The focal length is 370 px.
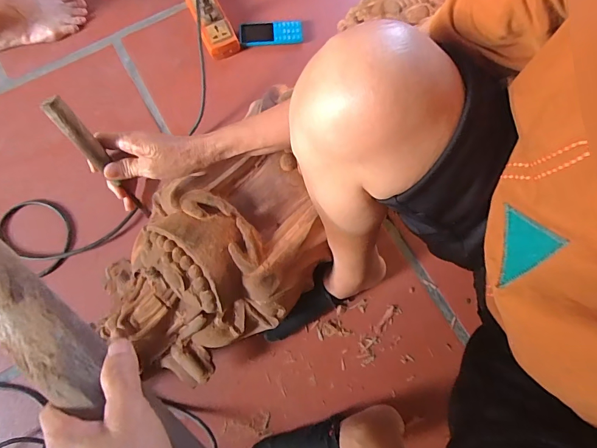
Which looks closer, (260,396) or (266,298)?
(266,298)

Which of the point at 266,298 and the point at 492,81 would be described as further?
the point at 266,298

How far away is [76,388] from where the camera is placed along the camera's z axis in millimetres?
254

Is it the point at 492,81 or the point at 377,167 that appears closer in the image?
the point at 377,167

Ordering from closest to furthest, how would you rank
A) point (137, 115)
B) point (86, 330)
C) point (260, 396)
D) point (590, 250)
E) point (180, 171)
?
point (590, 250) → point (86, 330) → point (180, 171) → point (260, 396) → point (137, 115)

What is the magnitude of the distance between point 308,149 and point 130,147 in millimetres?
247

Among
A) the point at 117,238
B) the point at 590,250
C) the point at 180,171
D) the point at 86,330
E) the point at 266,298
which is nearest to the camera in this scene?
the point at 590,250

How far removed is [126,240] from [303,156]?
0.499m

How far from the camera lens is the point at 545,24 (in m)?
0.239

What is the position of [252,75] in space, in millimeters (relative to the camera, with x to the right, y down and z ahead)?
(-91, -294, 727)

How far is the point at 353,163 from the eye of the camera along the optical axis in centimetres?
26.7

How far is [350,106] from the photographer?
23.3 cm

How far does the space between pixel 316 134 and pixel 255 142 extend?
189mm

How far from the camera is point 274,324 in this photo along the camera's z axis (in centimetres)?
53.5

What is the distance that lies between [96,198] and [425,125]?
625 millimetres

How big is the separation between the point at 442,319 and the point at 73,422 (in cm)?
55.1

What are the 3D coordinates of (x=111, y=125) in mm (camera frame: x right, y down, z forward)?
(-382, -202, 751)

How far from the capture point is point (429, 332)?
2.036 ft

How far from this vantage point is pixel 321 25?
776 mm

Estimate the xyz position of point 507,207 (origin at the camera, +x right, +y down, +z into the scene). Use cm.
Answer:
(17.6, -1.4, 31.0)

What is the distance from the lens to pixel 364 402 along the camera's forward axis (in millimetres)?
590

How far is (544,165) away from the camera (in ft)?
0.836

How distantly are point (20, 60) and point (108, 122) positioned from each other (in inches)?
9.15
